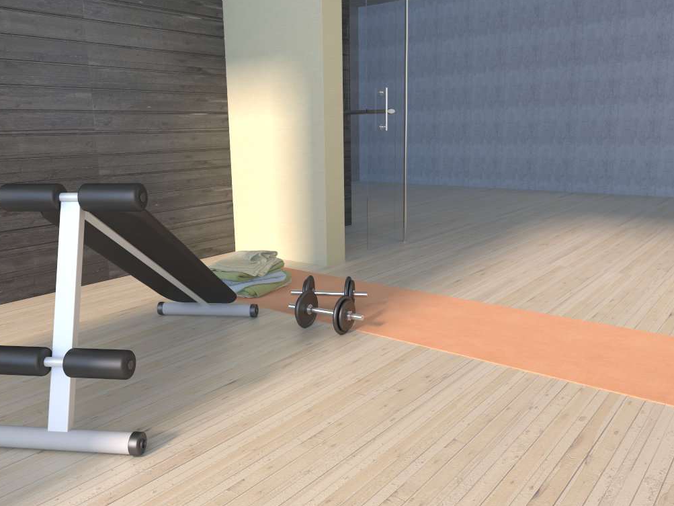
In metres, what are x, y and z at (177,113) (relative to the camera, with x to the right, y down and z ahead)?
(-1.05, -0.92, 3.92)

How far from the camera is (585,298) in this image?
123 inches

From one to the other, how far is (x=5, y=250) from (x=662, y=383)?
3.13m

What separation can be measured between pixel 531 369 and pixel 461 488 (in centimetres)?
84

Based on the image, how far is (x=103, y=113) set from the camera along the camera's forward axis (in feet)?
11.5

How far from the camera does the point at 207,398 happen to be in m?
2.03

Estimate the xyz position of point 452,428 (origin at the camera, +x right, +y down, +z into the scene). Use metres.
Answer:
(0.35, 0.53, 1.80)

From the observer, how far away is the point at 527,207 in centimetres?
657

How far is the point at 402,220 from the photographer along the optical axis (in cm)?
466

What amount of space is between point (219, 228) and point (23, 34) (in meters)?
1.73

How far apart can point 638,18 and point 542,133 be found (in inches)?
67.7

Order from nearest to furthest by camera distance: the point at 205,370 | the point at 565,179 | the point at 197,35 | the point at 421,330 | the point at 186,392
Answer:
1. the point at 186,392
2. the point at 205,370
3. the point at 421,330
4. the point at 197,35
5. the point at 565,179

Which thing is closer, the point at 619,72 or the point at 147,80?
the point at 147,80

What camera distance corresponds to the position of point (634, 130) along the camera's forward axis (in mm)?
7408

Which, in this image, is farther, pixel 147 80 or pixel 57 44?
pixel 147 80

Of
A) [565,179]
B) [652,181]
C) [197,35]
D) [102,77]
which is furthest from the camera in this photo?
[565,179]

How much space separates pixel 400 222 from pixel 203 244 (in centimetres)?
151

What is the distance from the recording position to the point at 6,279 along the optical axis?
3.19 metres

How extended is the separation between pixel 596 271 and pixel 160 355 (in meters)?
2.65

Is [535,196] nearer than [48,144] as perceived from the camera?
No

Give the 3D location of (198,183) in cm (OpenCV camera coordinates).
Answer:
(-96, -48, 412)

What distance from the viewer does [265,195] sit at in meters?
4.17

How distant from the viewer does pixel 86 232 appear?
1.98 m
